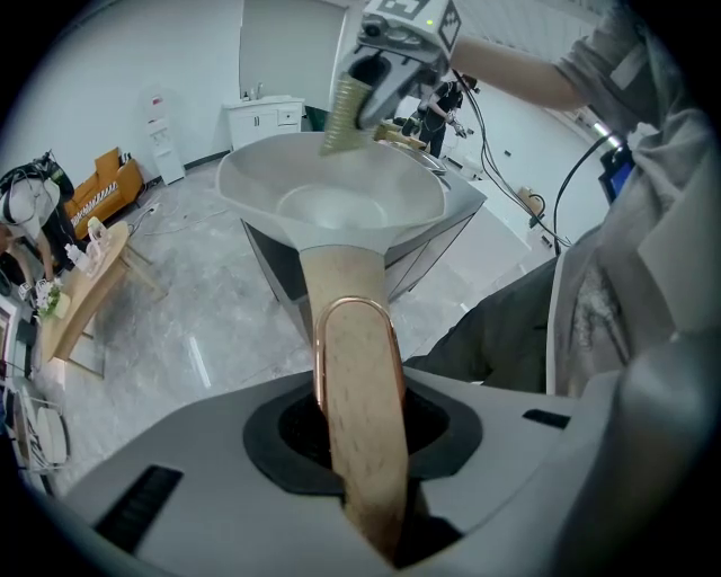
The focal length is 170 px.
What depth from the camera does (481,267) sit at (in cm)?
125.9

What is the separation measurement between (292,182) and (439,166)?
24.75 inches

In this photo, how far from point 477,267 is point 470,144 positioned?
4339 millimetres

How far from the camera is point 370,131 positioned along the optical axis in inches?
6.47

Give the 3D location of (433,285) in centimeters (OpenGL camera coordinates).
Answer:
(59.3, -0.5, -130.4)

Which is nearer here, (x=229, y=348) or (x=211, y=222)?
(x=229, y=348)

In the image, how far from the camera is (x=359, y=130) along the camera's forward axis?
0.505ft

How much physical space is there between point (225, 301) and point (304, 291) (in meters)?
1.046

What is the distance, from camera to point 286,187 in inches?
10.68

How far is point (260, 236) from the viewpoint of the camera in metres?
0.251

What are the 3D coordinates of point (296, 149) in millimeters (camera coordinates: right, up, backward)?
(-115, 251, -256)

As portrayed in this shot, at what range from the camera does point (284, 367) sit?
2.687ft

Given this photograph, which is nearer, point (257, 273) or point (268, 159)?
point (268, 159)

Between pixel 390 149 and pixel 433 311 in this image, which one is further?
pixel 433 311

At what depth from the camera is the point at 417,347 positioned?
3.398 feet

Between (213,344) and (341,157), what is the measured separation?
3.652ft

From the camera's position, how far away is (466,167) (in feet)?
11.177

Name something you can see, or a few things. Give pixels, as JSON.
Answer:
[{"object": "scrubber", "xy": [347, 114]}]
